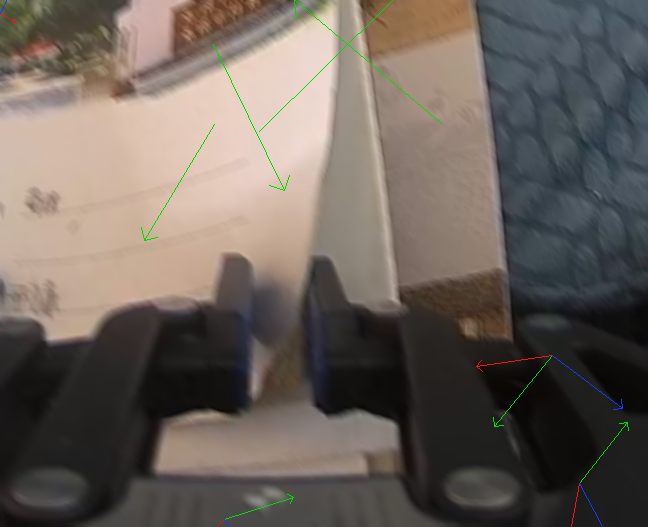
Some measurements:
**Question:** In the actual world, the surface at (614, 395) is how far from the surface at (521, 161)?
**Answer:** 125 millimeters

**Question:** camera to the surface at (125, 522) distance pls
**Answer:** 57 millimeters

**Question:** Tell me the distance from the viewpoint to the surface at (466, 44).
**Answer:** 210 millimeters

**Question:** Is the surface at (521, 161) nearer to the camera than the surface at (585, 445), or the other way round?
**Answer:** The surface at (585, 445)

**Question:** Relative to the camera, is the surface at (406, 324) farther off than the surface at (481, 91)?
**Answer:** Nope

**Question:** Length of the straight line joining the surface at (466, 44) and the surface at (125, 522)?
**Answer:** 185 millimeters

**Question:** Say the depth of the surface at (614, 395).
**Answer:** 80 millimeters

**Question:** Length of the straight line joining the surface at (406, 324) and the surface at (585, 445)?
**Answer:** 33 millimeters

